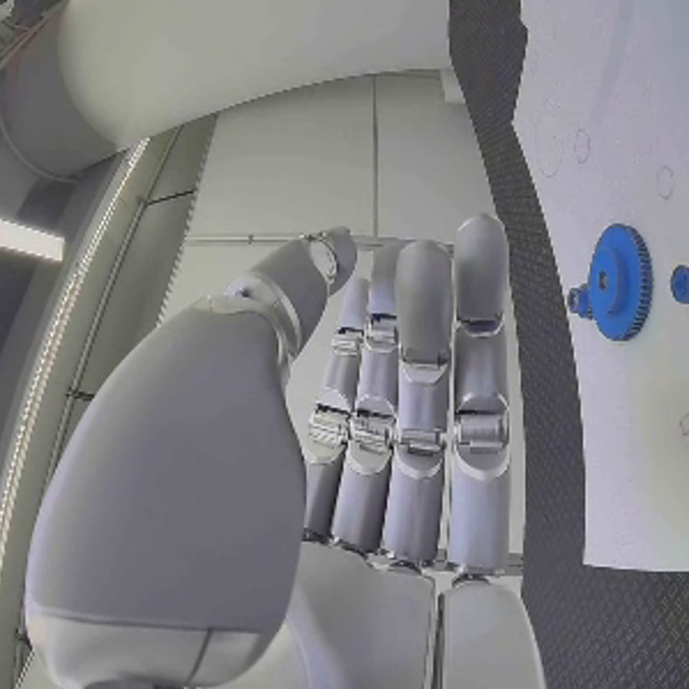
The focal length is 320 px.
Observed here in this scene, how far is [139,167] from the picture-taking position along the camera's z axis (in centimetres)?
171.4

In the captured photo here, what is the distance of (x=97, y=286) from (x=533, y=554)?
2000mm

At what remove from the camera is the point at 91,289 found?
53.31 inches

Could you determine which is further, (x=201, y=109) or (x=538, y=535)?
(x=201, y=109)

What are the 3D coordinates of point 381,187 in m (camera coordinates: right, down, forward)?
(0.165, -0.513, 1.248)

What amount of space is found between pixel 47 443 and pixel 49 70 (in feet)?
4.99

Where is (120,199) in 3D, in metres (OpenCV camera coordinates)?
(-1.372, -0.771, 1.561)

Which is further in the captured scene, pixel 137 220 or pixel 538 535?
pixel 137 220

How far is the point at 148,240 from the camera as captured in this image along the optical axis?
61.03 inches

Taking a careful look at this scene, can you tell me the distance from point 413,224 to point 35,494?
194.9cm

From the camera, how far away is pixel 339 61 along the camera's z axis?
46.99 inches

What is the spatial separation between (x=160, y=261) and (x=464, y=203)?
150.8 centimetres

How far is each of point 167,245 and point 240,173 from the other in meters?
0.56

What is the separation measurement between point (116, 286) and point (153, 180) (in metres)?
0.79

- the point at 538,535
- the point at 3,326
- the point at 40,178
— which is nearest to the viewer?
the point at 538,535

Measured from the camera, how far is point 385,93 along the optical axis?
4.751 feet

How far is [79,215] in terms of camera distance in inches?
48.42

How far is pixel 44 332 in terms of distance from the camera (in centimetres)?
92.9

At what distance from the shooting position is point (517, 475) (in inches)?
35.03

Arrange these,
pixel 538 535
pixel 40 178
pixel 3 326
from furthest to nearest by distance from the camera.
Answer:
pixel 40 178 → pixel 3 326 → pixel 538 535

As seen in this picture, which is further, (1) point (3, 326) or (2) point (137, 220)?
(2) point (137, 220)

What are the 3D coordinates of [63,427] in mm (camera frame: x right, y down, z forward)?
(-1386, 334, 1117)

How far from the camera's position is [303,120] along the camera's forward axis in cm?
143.5
